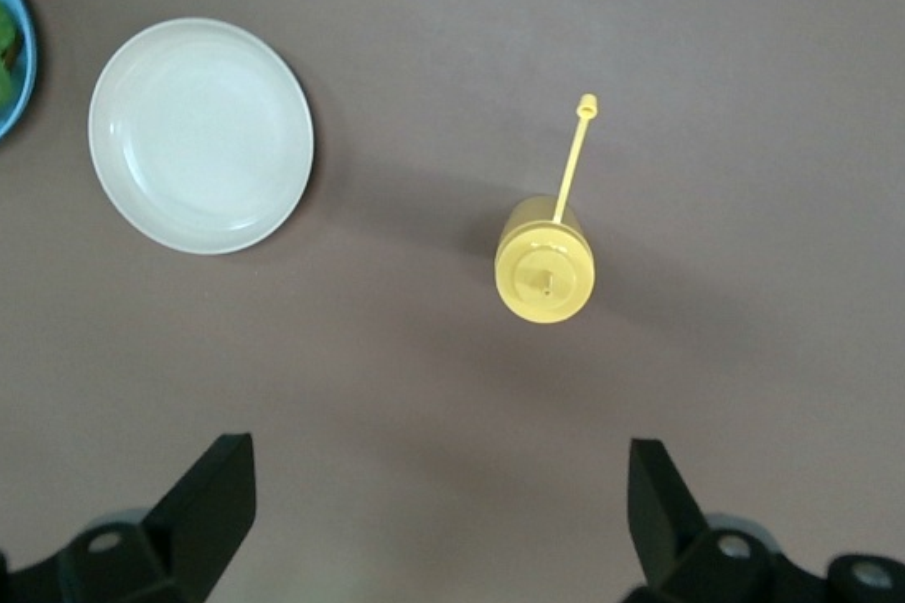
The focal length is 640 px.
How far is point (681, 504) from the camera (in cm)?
11.9
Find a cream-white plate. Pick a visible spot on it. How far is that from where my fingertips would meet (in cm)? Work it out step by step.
Where the fingertips would meet: at (446, 454), depth ≈ 16.4 cm
Cream-white plate: at (200, 121), depth ≈ 55.7 cm
Ahead = object depth - fingertip depth = 55.7 - 16.4 = 39.3 cm
Right of the fingertips ≈ -24.2 cm
Down from the fingertips ≈ -14.8 cm
Total distance = √(ahead² + right² + down²) = √(39.3² + (-24.2)² + (-14.8)²) = 48.5 cm
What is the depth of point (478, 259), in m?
0.563
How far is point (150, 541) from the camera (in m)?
0.112
